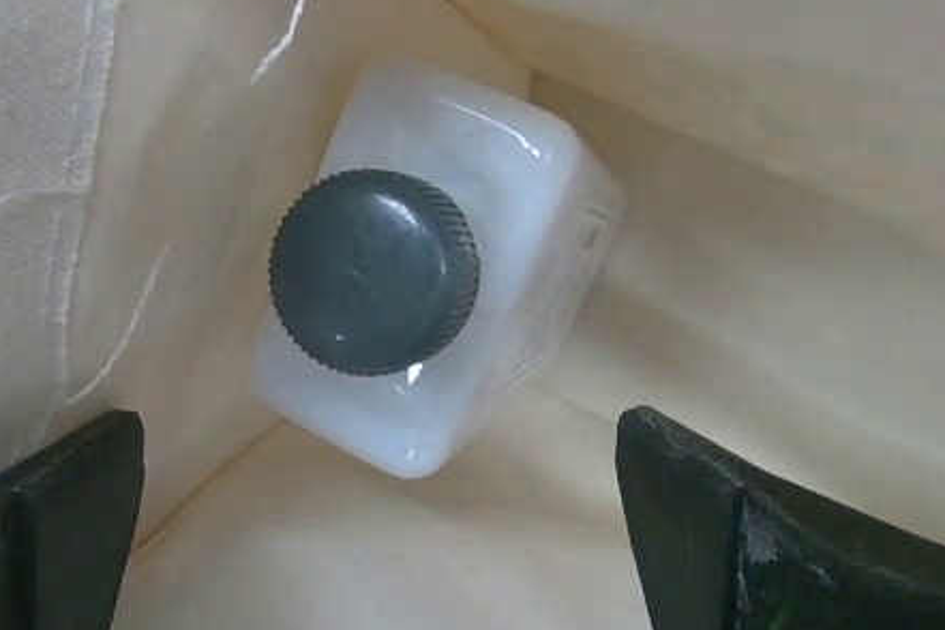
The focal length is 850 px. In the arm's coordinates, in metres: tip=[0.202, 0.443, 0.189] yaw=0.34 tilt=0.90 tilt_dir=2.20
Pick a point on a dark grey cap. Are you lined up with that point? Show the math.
Dark grey cap: pixel (373, 273)
Going straight down, the gripper lands at: (395, 419)
Offset right in the image ≈ 0.003 m
Offset up in the image ≈ 0.027 m
Image right, in the arm's axes = (cos(yaw), sin(yaw)) = (cos(0.34), sin(0.34)) = (0.943, 0.333)
Image up, in the arm's axes = (-sin(yaw), cos(yaw)) = (-0.333, 0.943)
Move = offset right × image right + offset up × image up = 0.003 × (0.943, 0.333) + 0.027 × (-0.333, 0.943) = (-0.006, 0.026) m
Target = tip + move = (0.202, 0.443) + (-0.006, 0.026) = (0.196, 0.469) m
Length of the move = √((-0.006)² + 0.026²) = 0.027 m
Lined up (within 0.02 m)? 0.027 ≥ 0.02, so no
